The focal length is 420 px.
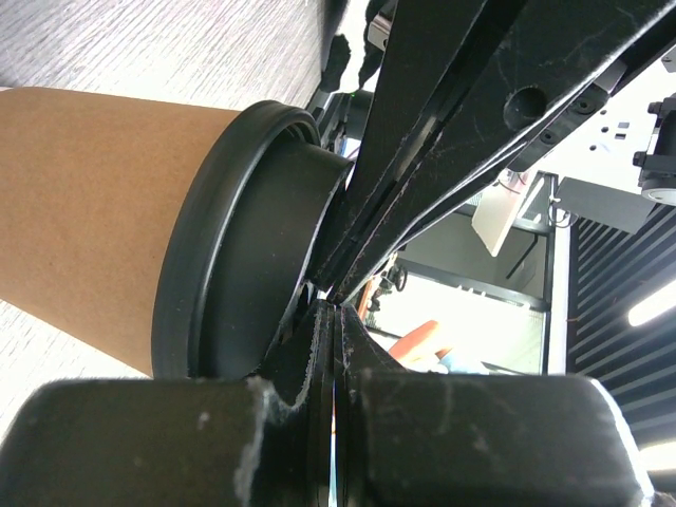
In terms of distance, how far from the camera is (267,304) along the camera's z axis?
8.8 cm

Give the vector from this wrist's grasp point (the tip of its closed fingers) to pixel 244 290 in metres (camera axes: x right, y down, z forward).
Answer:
(-0.017, -0.011, -0.062)

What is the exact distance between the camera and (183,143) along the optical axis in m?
0.09

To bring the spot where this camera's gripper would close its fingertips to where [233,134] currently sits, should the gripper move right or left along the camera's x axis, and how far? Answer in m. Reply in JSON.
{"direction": "left", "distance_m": 0.019}

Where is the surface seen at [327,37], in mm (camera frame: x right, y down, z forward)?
(-11, -216, 408)

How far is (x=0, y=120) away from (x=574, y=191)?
1.15m

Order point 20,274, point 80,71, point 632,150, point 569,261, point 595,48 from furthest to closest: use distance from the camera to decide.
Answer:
point 569,261
point 632,150
point 80,71
point 20,274
point 595,48

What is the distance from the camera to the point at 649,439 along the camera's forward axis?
2788 mm

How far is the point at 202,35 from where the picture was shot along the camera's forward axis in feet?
0.69

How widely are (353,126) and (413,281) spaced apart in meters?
3.87

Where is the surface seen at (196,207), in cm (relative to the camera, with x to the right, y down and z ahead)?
(-2.8, -0.9, 8.1)

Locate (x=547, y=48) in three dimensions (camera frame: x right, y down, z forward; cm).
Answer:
(4.2, -4.1, 8.2)

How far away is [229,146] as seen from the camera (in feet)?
0.28

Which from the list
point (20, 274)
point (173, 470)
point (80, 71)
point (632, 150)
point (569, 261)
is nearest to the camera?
point (173, 470)

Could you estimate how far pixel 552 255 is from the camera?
4.37 metres

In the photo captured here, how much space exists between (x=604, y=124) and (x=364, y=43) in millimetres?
235

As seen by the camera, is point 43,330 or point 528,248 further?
point 528,248

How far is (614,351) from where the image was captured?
3371 millimetres

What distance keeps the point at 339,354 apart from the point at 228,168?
0.05 metres

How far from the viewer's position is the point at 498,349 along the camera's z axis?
13.573ft

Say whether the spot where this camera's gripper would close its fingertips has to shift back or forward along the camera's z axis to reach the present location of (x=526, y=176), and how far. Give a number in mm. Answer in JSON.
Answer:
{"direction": "forward", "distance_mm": 920}

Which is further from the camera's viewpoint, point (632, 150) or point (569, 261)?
point (569, 261)

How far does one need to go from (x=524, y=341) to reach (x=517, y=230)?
126.6 centimetres

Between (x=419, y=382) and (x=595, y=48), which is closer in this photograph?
(x=419, y=382)

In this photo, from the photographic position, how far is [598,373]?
3.42m

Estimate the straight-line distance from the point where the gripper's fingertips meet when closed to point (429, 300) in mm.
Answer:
4217
